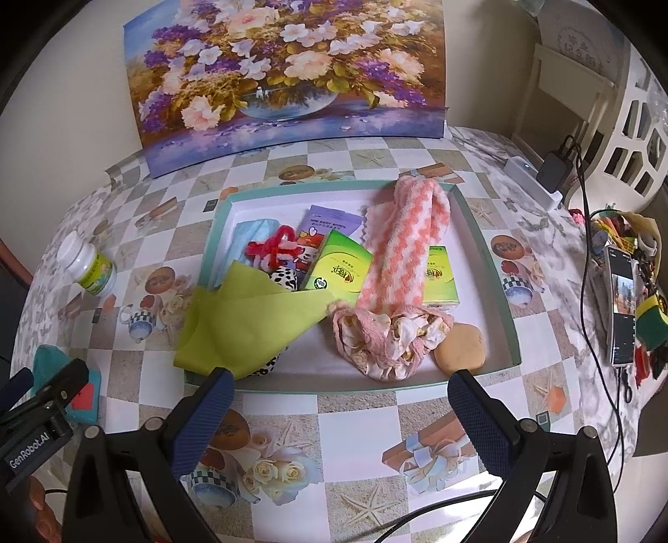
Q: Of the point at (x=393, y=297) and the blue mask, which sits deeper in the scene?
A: the blue mask
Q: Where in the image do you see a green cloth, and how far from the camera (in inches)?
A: (x=251, y=321), 7 in
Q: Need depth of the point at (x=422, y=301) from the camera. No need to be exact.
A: approximately 8 in
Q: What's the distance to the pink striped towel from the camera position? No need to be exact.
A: approximately 9 in
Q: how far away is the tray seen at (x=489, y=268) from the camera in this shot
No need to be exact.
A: approximately 9 in
